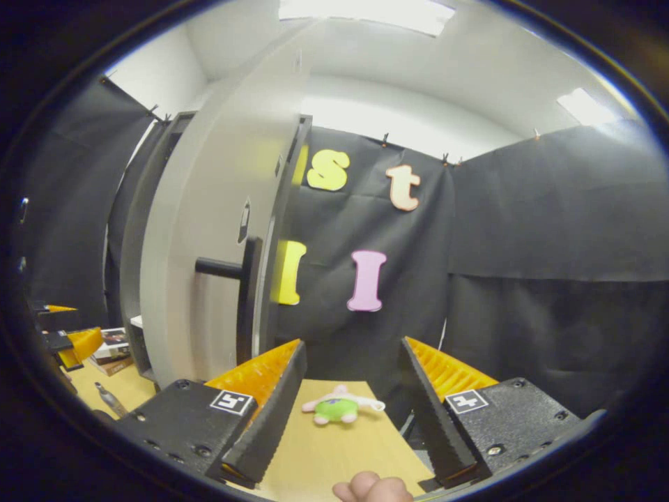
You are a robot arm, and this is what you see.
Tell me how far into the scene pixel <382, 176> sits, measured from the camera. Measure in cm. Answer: 111.1 cm, roughly.
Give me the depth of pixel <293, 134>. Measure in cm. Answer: 45.9 cm from the camera.
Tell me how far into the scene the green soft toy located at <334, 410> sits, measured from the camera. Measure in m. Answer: Somewhere near 0.518 m.
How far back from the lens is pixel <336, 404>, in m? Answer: The depth is 0.539 m.
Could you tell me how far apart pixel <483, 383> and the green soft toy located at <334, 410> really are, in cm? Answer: 65.5 cm or so.
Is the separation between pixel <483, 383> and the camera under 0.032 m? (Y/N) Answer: N
